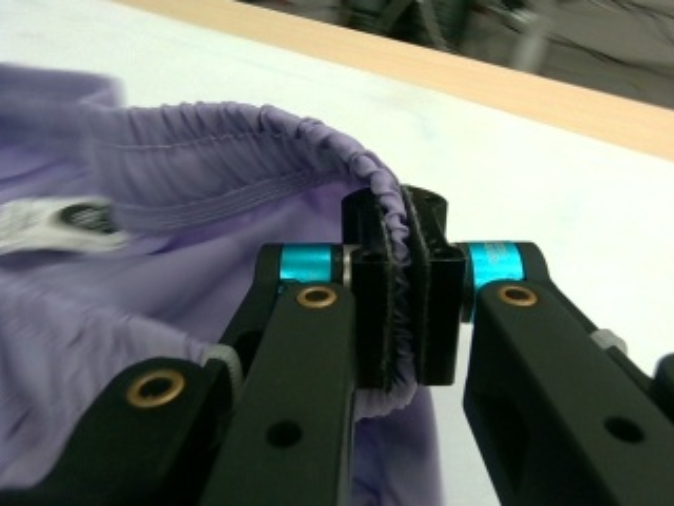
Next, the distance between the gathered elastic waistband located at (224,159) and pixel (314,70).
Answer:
5.9 inches
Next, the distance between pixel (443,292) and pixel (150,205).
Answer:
5.4 inches
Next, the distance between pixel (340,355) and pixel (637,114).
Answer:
12.1 inches
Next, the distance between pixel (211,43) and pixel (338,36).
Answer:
3.5 inches
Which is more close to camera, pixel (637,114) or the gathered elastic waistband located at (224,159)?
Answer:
the gathered elastic waistband located at (224,159)
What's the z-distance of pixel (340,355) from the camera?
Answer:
2.5 inches
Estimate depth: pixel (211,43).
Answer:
12.4 inches
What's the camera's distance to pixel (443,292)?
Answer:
3.5 inches
